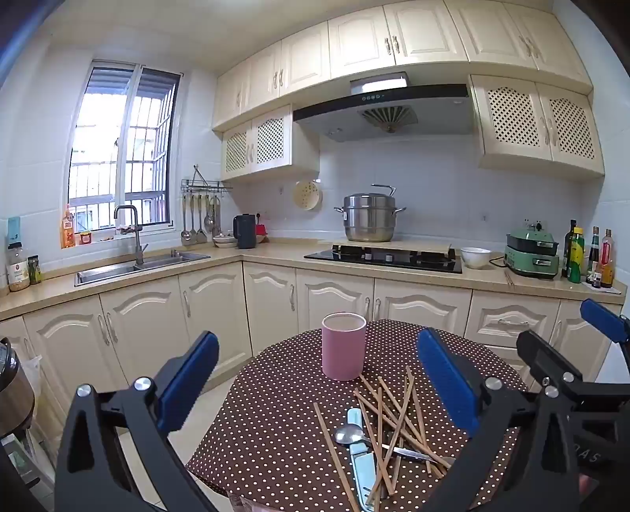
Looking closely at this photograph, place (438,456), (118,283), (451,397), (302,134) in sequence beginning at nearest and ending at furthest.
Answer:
(451,397), (438,456), (118,283), (302,134)

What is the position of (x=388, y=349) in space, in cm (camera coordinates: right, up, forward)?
(16.1, -19.4, 51.1)

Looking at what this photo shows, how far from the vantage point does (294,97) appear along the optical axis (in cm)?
124.7

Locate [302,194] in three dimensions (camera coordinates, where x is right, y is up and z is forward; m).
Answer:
(-0.106, 0.516, 1.755)

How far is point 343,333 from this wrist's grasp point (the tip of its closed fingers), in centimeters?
28.4

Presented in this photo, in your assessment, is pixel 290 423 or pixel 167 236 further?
pixel 167 236

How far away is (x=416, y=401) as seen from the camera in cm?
32.7

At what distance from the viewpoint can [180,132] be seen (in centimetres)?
144.1

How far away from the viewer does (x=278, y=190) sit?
1904mm

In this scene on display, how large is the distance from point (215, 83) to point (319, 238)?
1.665 metres

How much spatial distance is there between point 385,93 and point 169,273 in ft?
4.280

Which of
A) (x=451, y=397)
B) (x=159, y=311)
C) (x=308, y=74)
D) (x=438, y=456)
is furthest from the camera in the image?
(x=308, y=74)

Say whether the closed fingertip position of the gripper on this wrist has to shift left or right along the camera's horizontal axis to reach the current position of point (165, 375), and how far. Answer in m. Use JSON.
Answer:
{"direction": "left", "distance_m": 0.057}

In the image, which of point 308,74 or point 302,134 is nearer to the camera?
point 308,74

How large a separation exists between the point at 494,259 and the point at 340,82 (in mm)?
1303

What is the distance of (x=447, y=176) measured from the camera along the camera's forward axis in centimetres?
122.9

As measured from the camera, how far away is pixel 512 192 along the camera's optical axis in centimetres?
101.6

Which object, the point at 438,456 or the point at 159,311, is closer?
the point at 438,456

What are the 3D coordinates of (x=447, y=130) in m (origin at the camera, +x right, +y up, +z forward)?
(0.771, 0.784, 1.121)

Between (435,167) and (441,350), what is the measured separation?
4.841 ft

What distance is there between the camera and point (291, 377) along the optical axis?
43.1 cm

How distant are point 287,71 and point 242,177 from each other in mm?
870

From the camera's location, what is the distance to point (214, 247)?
1743 millimetres

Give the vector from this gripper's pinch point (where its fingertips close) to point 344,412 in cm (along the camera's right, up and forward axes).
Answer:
(4.4, -20.1, 20.4)

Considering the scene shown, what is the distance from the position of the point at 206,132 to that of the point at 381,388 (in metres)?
2.050

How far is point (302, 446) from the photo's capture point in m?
0.266

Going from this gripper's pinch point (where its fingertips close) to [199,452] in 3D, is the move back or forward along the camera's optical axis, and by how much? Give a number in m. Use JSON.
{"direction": "forward", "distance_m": 0.097}
